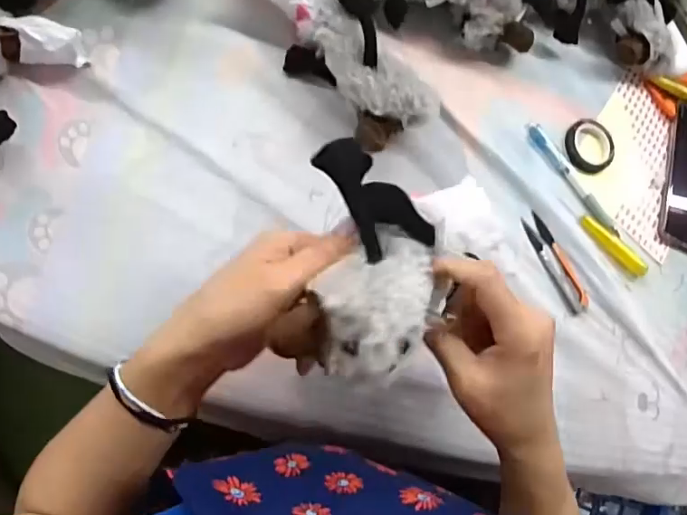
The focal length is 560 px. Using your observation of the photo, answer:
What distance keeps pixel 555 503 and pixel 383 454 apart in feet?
0.492

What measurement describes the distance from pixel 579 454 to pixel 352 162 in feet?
1.164

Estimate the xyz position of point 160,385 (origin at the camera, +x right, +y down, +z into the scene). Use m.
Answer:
(-0.106, 0.077, 0.309)

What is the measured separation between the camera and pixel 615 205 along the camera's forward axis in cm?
50.8

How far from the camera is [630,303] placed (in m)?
0.488

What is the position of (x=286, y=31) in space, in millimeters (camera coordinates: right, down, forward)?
(-52, -209, 485)

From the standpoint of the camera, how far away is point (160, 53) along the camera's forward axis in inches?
18.23

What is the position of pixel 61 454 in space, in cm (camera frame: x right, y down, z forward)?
(-18.8, 14.0, 32.8)

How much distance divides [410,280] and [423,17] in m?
0.322

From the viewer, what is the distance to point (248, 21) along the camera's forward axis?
48.0 cm

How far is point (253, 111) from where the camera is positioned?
467 mm

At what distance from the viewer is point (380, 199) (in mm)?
306

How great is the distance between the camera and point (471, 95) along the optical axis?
0.513 m

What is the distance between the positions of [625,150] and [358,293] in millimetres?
393

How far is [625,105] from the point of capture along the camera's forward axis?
531 millimetres

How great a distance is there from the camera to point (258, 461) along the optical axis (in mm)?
312
